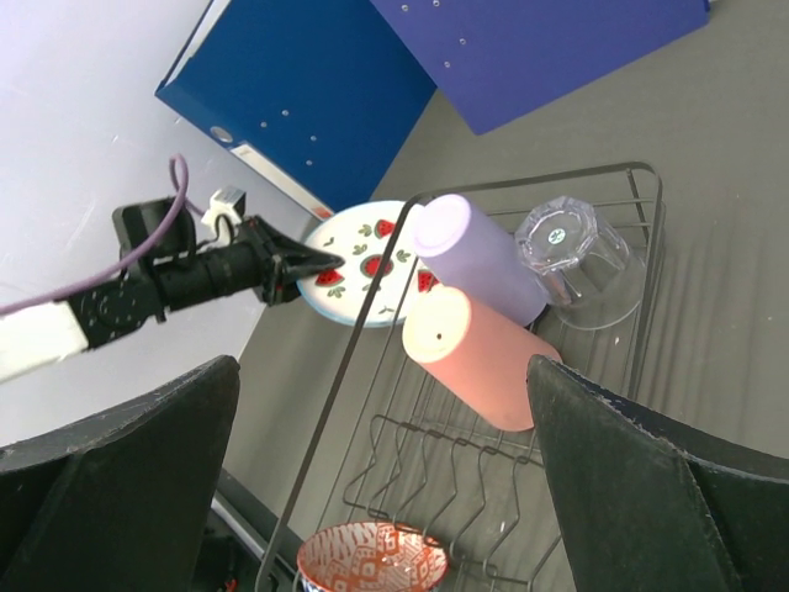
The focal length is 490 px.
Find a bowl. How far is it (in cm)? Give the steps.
Location: (354, 555)
Endpoints: (297, 556), (446, 556)
Span in the image = 446 − 297 = 149 px
True span ≈ 11.7 cm
Depth = focal length × true span ÷ span in the image = 490 × 11.7 ÷ 149 = 38.5 cm
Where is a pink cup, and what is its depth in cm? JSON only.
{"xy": [466, 344], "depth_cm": 32.8}
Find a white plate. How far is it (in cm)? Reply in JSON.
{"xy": [358, 233], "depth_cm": 62.5}
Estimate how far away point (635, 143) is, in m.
0.495
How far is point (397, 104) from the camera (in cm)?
76.0
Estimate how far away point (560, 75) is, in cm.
57.3
